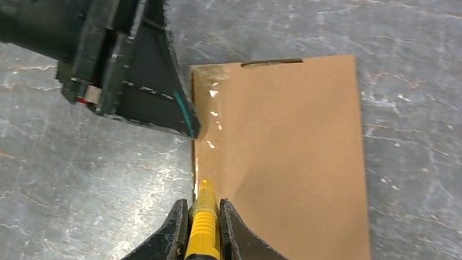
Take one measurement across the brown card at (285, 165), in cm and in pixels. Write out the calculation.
True size ~ 13.1 cm
Endpoints: (195, 172), (363, 159)
Size in pixels = sqrt((363 - 195)**2 + (172 - 159)**2) = 169 px
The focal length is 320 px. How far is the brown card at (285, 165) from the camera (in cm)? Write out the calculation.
Distance from the camera = focal length * true size / size in pixels = 320 * 13.1 / 169 = 24.8 cm
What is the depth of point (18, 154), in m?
0.316
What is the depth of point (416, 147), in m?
0.267
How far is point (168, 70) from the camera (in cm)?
21.5
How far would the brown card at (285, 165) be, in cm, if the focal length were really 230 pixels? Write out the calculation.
Distance from the camera = focal length * true size / size in pixels = 230 * 13.1 / 169 = 17.8 cm
